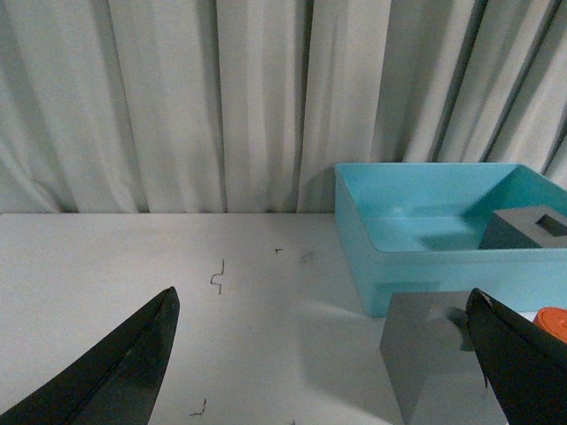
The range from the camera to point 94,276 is 47.4 cm.
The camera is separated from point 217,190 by 59.3 cm.
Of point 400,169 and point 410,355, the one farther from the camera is point 400,169.
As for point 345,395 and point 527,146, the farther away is point 527,146.
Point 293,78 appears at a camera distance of 48.9 cm.
